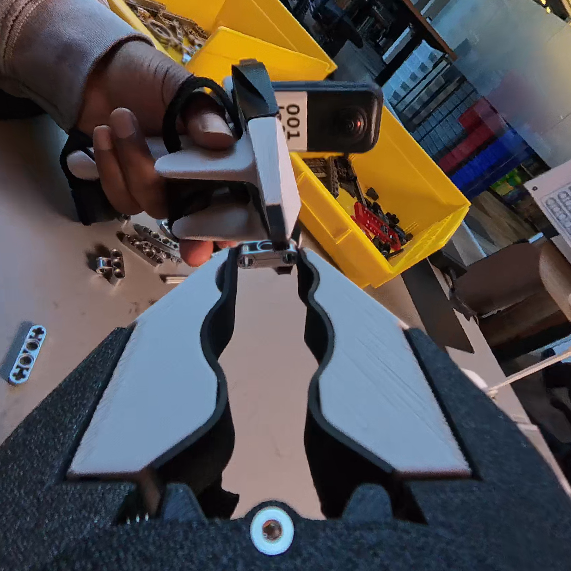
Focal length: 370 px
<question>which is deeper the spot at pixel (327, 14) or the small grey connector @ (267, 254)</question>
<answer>the spot at pixel (327, 14)</answer>
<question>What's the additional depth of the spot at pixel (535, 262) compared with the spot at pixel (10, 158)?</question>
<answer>roughly 1.929 metres</answer>
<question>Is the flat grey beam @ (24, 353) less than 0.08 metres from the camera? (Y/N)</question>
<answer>N</answer>
